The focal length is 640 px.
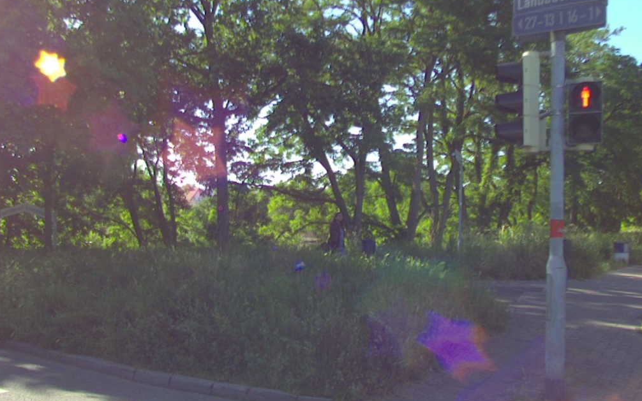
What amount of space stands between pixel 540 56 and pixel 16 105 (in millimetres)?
7858

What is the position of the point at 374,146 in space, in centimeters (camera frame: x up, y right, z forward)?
(208, 207, 2610)

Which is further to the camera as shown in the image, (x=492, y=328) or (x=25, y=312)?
(x=492, y=328)

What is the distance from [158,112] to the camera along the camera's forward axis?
1678cm

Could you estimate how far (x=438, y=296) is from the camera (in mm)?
8007

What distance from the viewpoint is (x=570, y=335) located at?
8.17 m

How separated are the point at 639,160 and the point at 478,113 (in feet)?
24.8

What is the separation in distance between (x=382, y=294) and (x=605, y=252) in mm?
10622

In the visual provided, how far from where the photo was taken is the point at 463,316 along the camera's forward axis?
7874mm

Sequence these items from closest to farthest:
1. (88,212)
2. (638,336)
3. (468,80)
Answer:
(638,336) < (88,212) < (468,80)

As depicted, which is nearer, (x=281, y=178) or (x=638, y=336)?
(x=638, y=336)

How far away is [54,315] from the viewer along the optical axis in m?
7.98

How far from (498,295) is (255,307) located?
10.5 ft

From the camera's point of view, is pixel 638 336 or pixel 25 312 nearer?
pixel 25 312

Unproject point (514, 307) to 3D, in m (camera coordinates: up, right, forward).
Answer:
(-1.36, 2.47, 8.60)

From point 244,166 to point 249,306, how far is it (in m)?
22.0

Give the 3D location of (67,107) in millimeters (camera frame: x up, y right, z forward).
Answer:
(1620, -4514, 10952)

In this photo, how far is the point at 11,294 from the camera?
347 inches

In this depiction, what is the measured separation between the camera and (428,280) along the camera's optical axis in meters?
8.32

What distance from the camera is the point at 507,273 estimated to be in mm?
14979

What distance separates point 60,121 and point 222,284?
5875 mm

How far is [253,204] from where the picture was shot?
3052cm

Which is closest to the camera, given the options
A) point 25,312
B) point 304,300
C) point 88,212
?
point 304,300
